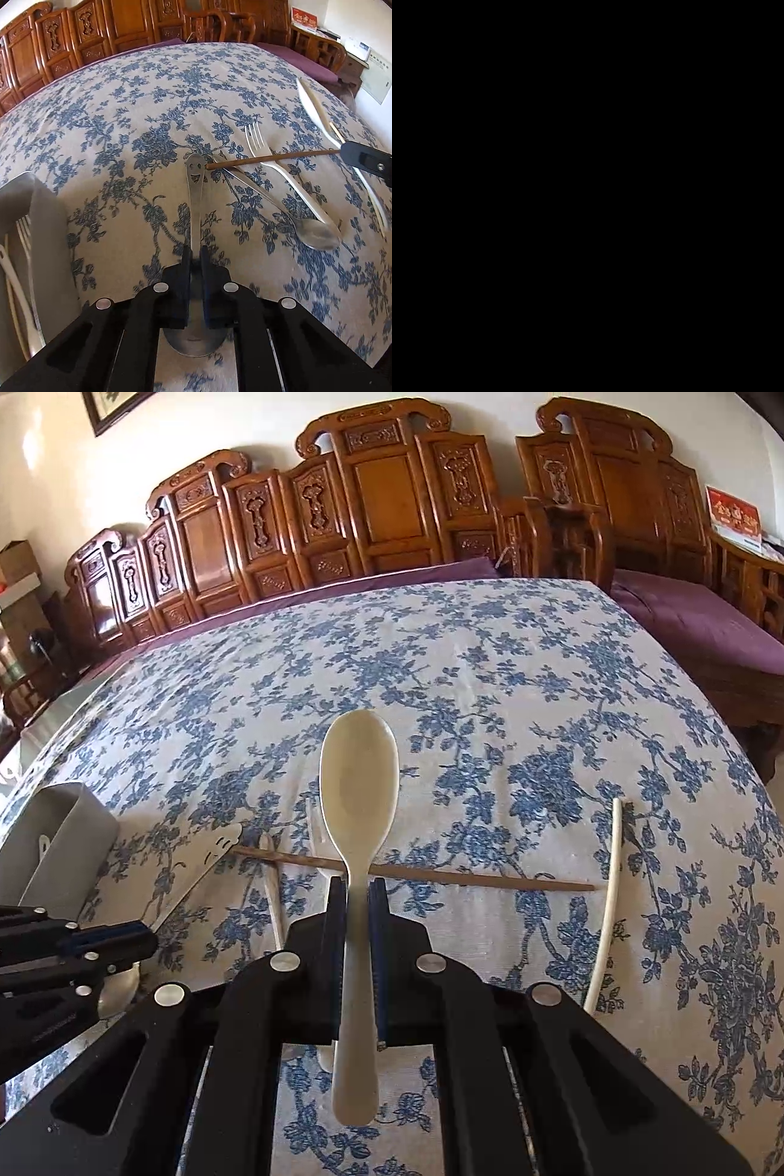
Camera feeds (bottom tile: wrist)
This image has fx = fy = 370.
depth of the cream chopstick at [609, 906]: 156 millimeters.
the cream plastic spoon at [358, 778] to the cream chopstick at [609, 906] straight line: 137 millimeters.
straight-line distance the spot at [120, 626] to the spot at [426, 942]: 1943 millimeters.
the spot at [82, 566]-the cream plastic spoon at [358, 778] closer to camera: The cream plastic spoon at [358, 778].
